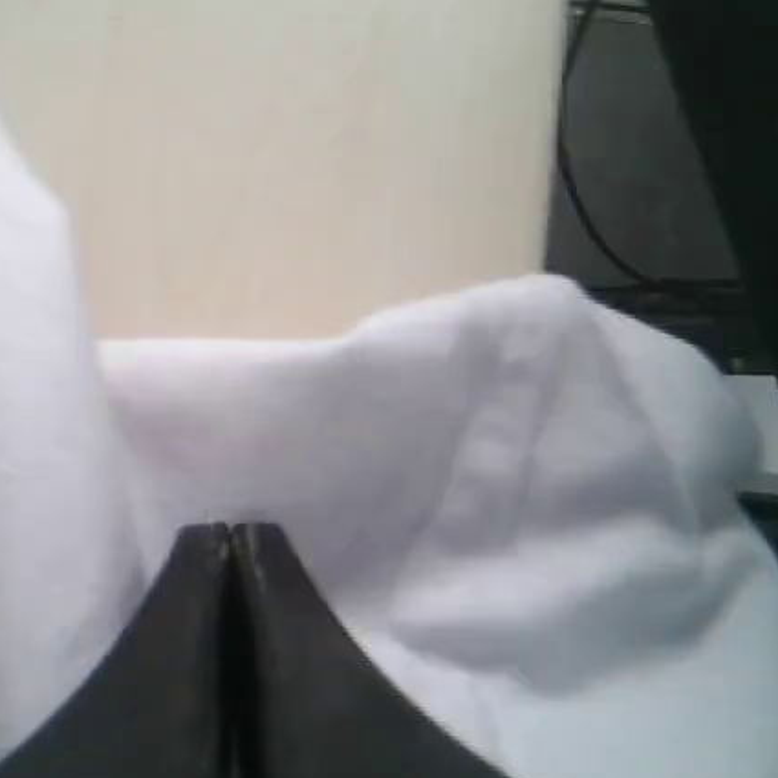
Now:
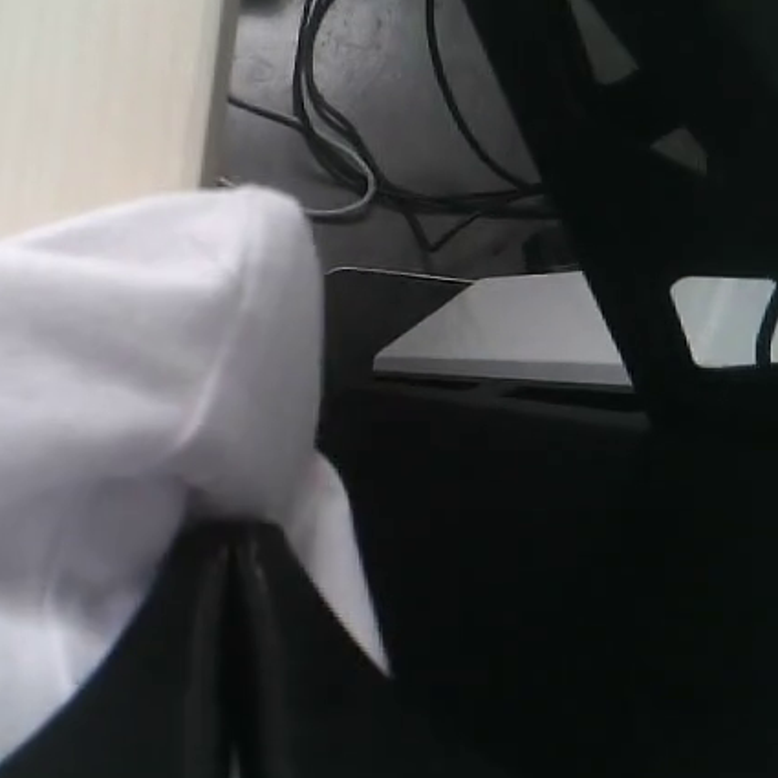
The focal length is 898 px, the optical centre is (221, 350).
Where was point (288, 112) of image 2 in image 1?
hidden
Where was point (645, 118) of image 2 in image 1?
out of view
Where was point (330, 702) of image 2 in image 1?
on the gripper
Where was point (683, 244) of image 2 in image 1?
out of view
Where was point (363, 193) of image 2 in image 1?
hidden
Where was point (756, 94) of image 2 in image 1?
out of view
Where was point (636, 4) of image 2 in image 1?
out of view
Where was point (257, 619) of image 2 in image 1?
on the gripper
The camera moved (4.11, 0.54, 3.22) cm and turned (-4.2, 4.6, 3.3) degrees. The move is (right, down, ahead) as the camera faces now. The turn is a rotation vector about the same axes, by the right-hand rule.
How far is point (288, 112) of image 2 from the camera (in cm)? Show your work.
In image 1: hidden, so can't triangulate
Depth ≈ 86.0 cm
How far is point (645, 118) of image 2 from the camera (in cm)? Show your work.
In image 1: out of view, so can't triangulate
Depth ≈ 17.7 cm
